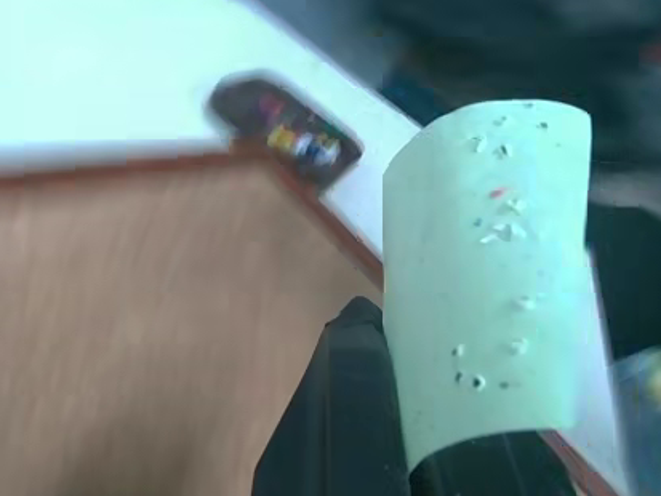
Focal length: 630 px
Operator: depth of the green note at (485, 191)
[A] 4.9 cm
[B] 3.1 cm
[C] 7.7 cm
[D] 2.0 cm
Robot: C
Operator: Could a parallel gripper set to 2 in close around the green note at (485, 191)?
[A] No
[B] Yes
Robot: B
